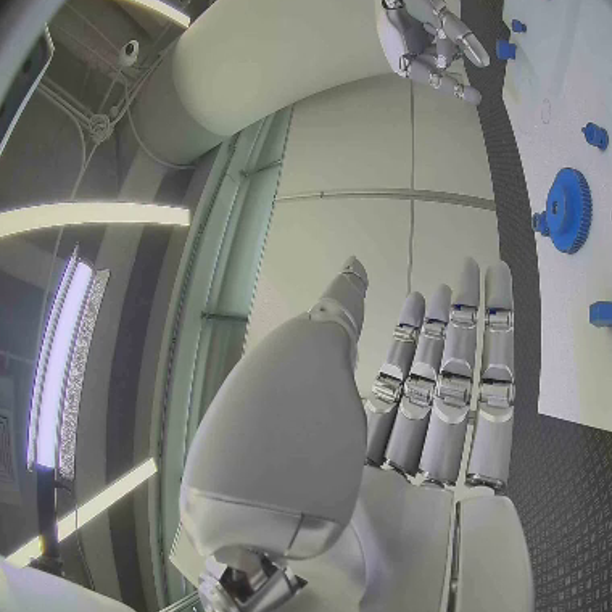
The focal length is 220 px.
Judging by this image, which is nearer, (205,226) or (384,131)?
(384,131)

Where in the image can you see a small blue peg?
[606, 313]

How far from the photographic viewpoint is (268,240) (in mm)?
1372

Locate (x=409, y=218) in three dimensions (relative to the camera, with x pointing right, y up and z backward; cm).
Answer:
(53.4, 38.7, -104.1)

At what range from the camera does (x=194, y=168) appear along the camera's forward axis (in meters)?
1.980

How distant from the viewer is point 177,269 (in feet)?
5.674

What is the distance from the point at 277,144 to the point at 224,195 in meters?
0.633

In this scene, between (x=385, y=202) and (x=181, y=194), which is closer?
(x=385, y=202)

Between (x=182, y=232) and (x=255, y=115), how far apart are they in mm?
998

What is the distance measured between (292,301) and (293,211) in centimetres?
47.2

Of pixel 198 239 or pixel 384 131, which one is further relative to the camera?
pixel 198 239

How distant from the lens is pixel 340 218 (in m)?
1.205

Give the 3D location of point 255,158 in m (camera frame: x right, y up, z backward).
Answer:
(-0.533, 1.189, -2.034)

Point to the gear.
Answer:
[564, 206]

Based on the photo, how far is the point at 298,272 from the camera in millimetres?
1252

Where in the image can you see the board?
(607,58)

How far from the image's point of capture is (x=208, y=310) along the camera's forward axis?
1.965m

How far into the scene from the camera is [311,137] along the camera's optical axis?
1411 mm

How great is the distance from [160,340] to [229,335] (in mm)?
632

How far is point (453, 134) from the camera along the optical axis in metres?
1.004
